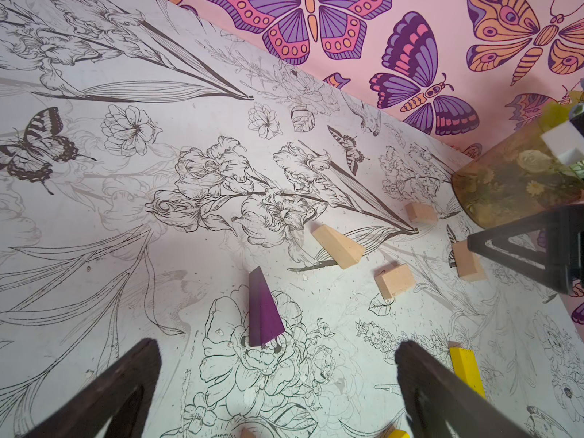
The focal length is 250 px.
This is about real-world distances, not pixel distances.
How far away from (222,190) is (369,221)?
227mm

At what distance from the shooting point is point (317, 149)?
0.395 m

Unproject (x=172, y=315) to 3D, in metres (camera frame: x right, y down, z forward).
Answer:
(-0.103, 0.077, 0.206)

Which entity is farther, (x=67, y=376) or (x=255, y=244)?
(x=255, y=244)

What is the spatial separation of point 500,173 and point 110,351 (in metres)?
0.654

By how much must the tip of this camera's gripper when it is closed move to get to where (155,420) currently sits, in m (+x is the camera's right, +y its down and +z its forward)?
(-0.094, 0.088, 0.079)

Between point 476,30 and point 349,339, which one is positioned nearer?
point 349,339

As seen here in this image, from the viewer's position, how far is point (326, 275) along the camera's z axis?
11.92 inches

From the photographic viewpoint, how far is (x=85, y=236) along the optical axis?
19.7 cm

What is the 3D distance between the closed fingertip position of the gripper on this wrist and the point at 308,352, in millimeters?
176

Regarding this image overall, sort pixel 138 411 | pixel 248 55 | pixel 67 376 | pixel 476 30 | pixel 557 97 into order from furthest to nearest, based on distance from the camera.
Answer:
pixel 557 97 > pixel 476 30 > pixel 248 55 > pixel 67 376 > pixel 138 411

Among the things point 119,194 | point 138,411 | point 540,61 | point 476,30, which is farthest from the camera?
point 540,61

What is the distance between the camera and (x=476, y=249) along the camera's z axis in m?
0.268

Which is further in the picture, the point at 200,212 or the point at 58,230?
the point at 200,212

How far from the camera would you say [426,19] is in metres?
0.450

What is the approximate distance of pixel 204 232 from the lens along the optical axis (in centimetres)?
24.9

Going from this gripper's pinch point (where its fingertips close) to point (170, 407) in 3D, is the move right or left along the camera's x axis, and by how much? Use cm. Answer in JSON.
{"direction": "left", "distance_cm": 8.6}

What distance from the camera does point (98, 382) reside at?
70 millimetres

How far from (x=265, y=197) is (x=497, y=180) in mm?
484

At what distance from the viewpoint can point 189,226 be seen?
24.4 centimetres

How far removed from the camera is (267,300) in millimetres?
222

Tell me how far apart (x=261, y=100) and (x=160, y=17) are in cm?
18.2

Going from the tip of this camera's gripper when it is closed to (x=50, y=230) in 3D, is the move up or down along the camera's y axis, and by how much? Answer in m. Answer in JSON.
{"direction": "up", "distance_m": 0.041}

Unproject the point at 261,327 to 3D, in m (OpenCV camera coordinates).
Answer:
(-0.027, 0.087, 0.212)

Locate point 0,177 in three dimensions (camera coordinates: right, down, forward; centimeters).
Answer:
(-23.4, -3.1, 18.4)

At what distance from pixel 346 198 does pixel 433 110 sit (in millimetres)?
410

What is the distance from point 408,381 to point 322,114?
421 millimetres
